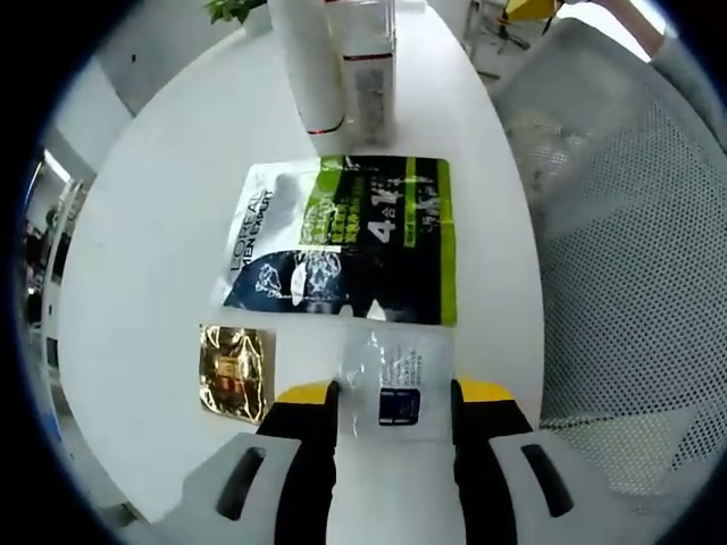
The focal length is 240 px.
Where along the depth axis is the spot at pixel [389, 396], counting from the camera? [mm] 121
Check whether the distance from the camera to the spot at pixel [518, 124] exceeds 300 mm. no
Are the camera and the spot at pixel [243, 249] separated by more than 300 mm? no
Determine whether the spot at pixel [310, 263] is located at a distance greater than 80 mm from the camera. yes
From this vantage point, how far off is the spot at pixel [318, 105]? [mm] 112
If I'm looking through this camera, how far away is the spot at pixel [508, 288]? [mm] 136
